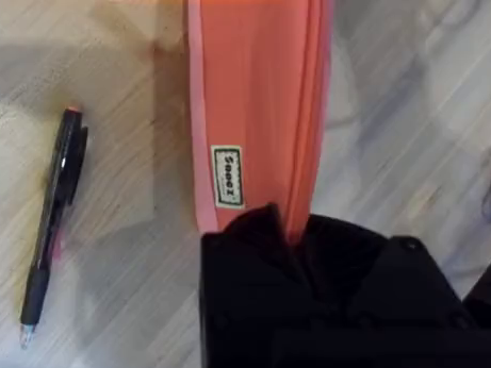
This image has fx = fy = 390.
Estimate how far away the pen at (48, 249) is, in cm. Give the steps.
Real size ~ 14.2 cm
Opposite edges: (29, 340), (78, 111)
Size in pixels = sqrt((78 - 29)**2 + (340 - 111)**2) = 234 px
Depth = focal length * real size / size in pixels = 390 * 14.2 / 234 = 23.7 cm
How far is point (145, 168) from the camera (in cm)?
24.9
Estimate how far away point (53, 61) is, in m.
0.222
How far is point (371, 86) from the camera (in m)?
0.303
